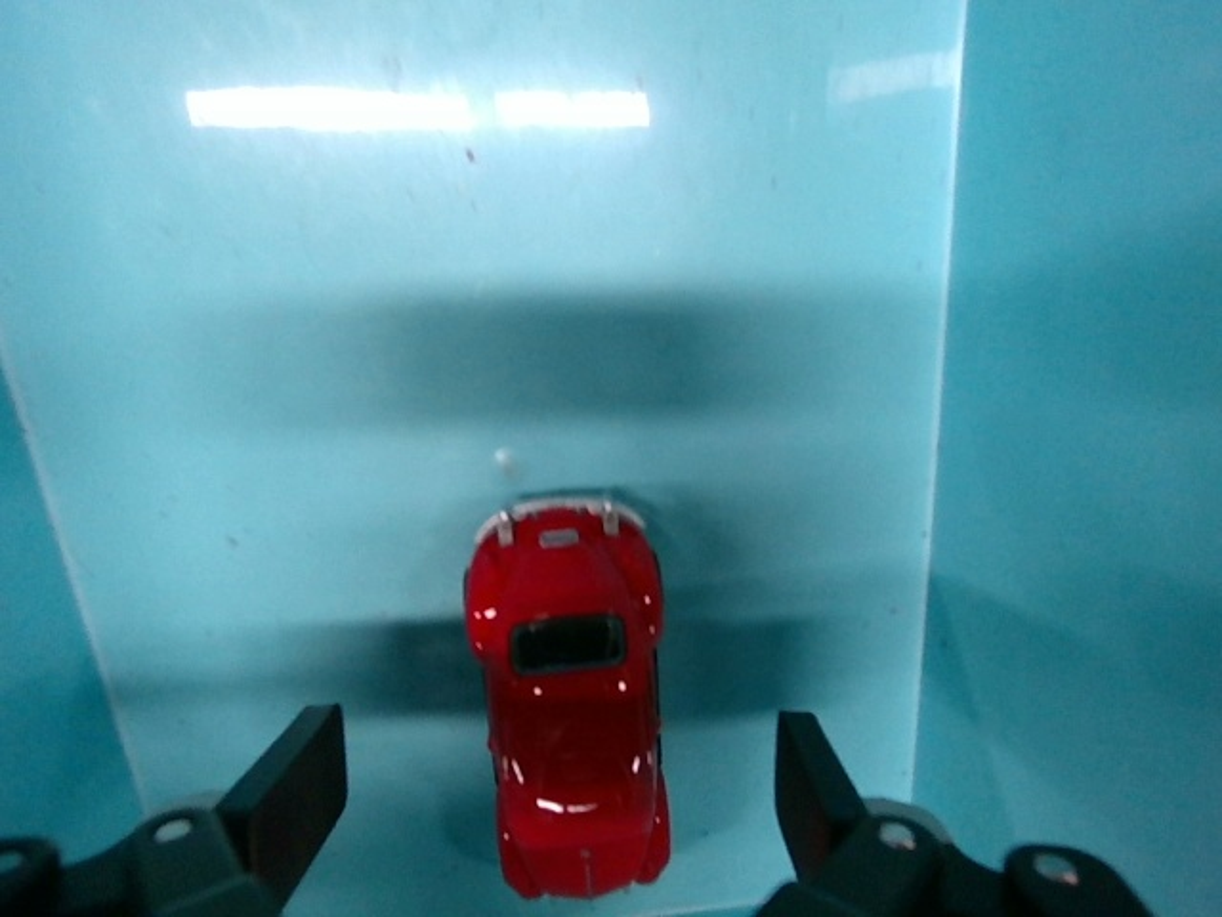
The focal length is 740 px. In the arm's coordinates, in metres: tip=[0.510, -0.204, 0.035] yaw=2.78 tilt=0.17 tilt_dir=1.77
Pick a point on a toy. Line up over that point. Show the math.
Toy: at (562, 577)
Going straight down, the gripper lands at: (567, 730)
Error right in the picture ≈ 0.000 m
Error up in the picture ≈ 0.035 m
Picture right, in the arm's axes = (cos(yaw), sin(yaw)) = (cos(2.78), sin(2.78)) = (-0.935, 0.354)
Picture up, in the arm's axes = (-sin(yaw), cos(yaw)) = (-0.354, -0.935)
Move = error right · picture right + error up · picture up = 0.000 · (-0.935, 0.354) + 0.035 · (-0.354, -0.935) = (-0.012, -0.033) m
New position = tip + move = (0.510, -0.204) + (-0.012, -0.033) = (0.498, -0.237) m
Distance to move = √((-0.012)² + (-0.033)²) = 0.035 m
Lined up before moving (within 0.02 m)? 0.035 ≥ 0.02, so no
